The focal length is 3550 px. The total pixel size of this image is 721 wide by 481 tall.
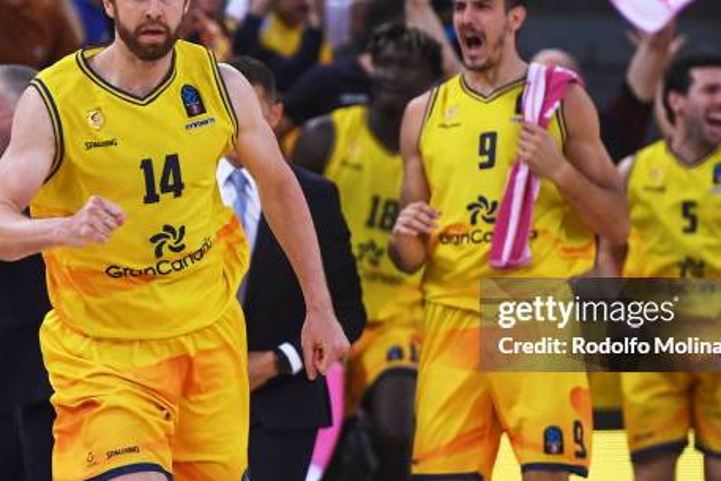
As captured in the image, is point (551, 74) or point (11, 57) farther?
point (11, 57)

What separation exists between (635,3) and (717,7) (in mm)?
6606

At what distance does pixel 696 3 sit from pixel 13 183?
1514cm

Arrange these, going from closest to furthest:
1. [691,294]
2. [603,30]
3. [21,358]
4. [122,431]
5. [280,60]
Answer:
[122,431], [21,358], [691,294], [280,60], [603,30]

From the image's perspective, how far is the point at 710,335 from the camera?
1599 centimetres

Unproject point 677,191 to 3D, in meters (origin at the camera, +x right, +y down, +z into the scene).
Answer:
(1.46, -0.23, 16.33)

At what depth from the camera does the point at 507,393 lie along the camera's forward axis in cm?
1349

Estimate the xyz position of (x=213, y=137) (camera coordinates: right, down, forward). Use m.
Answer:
(-0.45, -0.32, 11.00)

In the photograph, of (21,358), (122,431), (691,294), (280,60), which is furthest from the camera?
(280,60)

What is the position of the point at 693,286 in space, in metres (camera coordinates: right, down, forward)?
(1.50, 0.21, 16.00)

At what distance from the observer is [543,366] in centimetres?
1351

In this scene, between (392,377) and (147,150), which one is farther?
(392,377)

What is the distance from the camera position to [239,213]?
13.7 metres

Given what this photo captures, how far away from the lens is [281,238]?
11503mm

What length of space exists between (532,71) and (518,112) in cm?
18

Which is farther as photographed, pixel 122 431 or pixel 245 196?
pixel 245 196

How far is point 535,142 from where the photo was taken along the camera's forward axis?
1348 centimetres

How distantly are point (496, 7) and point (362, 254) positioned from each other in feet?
10.2

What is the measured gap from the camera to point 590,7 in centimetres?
2440

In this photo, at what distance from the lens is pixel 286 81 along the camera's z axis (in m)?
19.0

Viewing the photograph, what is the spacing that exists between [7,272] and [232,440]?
100 inches

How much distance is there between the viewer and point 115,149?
10685 millimetres

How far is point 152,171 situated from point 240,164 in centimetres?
300
